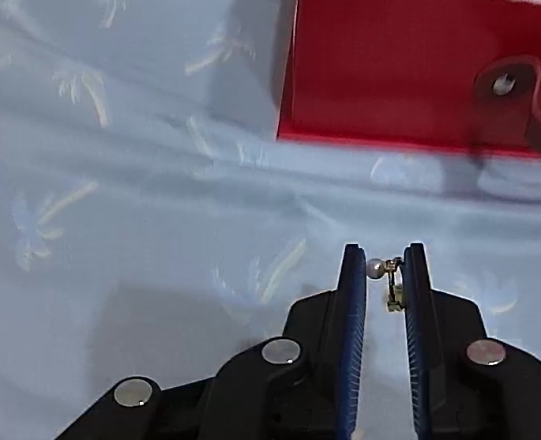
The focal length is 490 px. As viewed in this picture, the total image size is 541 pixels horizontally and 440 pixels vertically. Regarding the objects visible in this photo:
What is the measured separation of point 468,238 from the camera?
0.203 m

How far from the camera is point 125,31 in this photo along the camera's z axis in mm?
285

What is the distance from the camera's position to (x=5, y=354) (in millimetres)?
174

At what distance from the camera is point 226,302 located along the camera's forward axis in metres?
0.190

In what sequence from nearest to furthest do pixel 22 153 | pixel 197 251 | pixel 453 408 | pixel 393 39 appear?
pixel 453 408 < pixel 393 39 < pixel 197 251 < pixel 22 153

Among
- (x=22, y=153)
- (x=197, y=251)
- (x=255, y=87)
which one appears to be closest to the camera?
(x=197, y=251)

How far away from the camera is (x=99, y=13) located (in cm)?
29.5

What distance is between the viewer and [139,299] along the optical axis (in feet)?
0.624

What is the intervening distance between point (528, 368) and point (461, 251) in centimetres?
13.5

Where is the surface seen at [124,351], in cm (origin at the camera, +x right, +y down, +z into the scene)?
(-5.8, 5.2, 17.8)

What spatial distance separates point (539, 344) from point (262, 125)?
16.6 cm

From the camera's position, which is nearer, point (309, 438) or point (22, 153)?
point (309, 438)

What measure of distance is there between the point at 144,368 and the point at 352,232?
0.337 ft

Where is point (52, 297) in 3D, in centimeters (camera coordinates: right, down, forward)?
(-9.2, 3.5, 18.9)

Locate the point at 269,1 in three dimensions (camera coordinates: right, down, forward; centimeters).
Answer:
(-0.5, -14.4, 30.2)

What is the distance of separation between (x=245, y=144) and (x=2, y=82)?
16.0 centimetres

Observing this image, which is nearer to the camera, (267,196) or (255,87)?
(267,196)

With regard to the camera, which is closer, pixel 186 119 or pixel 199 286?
pixel 199 286

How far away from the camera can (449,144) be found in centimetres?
23.3

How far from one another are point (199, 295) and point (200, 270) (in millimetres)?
11

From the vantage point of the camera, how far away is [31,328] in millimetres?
181

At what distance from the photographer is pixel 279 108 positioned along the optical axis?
248 millimetres

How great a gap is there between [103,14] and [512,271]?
0.948 ft
